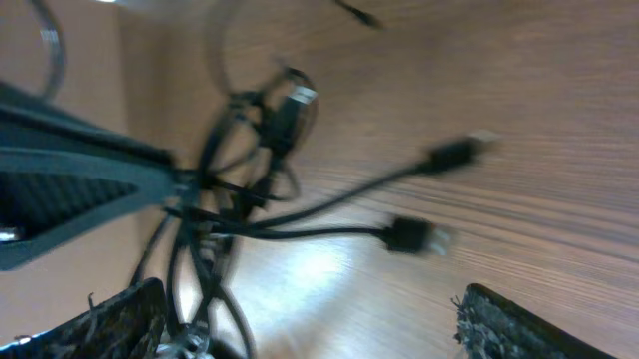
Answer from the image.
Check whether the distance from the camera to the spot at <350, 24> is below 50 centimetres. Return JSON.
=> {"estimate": true}
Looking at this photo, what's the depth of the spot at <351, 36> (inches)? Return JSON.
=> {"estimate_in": 12.0}
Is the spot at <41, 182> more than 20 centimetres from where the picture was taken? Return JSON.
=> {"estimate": false}
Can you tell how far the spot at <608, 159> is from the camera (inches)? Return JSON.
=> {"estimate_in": 7.4}
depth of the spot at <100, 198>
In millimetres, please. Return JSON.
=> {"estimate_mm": 135}
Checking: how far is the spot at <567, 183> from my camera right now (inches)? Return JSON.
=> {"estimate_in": 8.0}
